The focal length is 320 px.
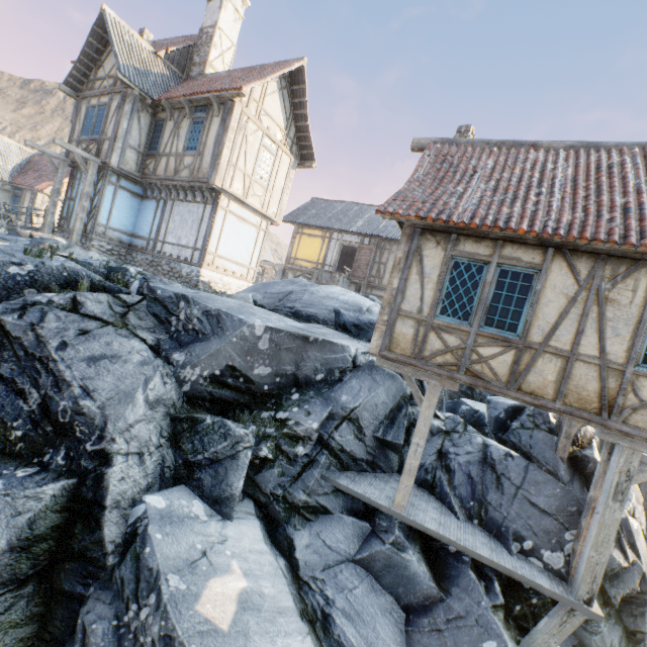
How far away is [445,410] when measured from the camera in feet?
38.6

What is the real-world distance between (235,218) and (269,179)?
2421 millimetres

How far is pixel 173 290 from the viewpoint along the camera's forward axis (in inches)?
285

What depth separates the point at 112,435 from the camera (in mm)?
5539

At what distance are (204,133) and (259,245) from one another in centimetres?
459

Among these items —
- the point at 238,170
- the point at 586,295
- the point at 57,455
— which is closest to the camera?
the point at 57,455

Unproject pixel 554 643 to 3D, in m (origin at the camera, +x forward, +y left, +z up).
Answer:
(5.68, -4.05, -5.61)

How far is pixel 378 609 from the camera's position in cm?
654

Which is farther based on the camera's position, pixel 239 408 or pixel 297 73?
pixel 297 73

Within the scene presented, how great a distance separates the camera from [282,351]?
7.53 metres

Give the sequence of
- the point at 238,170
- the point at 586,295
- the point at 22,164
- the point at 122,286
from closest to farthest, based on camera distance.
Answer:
1. the point at 586,295
2. the point at 122,286
3. the point at 238,170
4. the point at 22,164

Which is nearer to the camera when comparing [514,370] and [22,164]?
[514,370]

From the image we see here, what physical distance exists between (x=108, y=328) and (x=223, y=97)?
9421 millimetres

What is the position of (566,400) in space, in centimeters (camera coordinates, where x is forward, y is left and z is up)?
(575, -432, -137)

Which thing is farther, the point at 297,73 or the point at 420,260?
the point at 297,73

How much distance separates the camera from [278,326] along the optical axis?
757 cm

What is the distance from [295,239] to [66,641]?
66.9 feet

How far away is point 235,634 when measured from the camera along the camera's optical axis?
5.05m

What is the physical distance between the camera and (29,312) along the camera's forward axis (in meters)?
6.04

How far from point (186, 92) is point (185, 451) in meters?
13.1

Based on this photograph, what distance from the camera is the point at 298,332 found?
25.0 ft

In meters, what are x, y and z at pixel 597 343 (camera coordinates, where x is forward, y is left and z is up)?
(5.63, -4.78, -0.34)

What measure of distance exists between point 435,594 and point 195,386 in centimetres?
640
